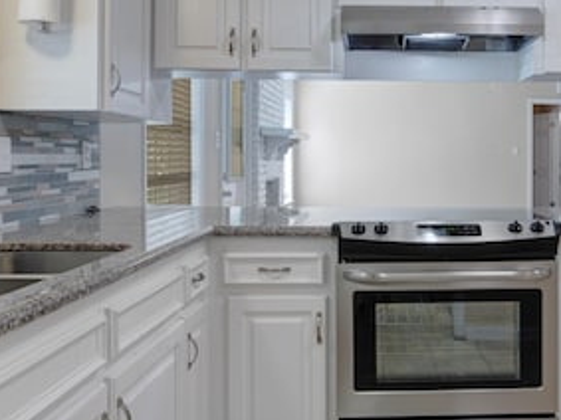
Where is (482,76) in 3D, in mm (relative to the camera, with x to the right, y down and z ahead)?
(916, -607, 2874)

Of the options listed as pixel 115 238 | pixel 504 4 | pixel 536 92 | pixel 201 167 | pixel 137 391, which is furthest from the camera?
pixel 536 92

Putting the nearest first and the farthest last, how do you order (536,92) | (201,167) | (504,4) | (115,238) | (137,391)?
(137,391) < (115,238) < (504,4) < (201,167) < (536,92)

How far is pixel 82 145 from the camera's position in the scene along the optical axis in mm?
2802

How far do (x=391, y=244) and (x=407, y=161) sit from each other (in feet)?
12.9

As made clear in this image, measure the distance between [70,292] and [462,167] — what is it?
17.3 ft

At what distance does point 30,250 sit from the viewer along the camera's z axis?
2.05 meters

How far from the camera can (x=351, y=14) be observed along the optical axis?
2547mm

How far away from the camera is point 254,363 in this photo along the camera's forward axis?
8.09ft

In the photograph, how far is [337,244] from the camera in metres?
2.40

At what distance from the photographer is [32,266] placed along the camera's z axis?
205 cm

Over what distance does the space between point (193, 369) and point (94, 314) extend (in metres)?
0.78

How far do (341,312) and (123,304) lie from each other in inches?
37.4

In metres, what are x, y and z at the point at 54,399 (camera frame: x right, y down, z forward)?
(-0.39, 0.33, 1.33)

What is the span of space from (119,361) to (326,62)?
5.06 feet

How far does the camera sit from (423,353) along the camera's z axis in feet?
7.75

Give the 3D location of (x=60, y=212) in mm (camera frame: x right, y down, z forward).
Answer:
(-783, 0, 2642)

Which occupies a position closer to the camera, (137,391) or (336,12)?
(137,391)

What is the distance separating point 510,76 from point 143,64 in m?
1.57

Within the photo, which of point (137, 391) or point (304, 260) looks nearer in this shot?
point (137, 391)

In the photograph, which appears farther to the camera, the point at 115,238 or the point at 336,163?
the point at 336,163

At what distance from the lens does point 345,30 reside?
256 cm

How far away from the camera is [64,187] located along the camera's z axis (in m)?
2.68
